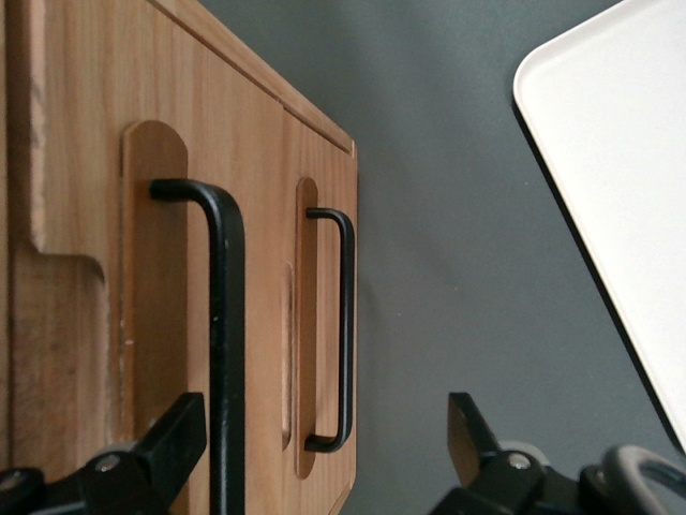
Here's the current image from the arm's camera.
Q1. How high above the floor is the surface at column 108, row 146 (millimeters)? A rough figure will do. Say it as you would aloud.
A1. two hundred eighty-seven millimetres

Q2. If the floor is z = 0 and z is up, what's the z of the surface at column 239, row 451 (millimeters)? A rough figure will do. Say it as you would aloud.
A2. two hundred sixty-nine millimetres

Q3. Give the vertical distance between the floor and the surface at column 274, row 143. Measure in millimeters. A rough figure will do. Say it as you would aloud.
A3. one hundred sixty-eight millimetres

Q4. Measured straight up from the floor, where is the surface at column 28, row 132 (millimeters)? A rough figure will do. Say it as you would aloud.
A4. three hundred twelve millimetres

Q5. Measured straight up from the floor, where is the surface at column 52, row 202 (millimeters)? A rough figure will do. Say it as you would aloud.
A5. three hundred seven millimetres

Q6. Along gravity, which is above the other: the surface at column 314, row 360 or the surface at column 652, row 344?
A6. the surface at column 314, row 360

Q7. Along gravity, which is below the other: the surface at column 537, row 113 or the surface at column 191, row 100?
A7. the surface at column 537, row 113

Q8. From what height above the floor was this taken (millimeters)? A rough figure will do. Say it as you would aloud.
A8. three hundred ninety-four millimetres

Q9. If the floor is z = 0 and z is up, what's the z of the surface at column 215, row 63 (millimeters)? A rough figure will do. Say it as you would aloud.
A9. two hundred twenty-five millimetres

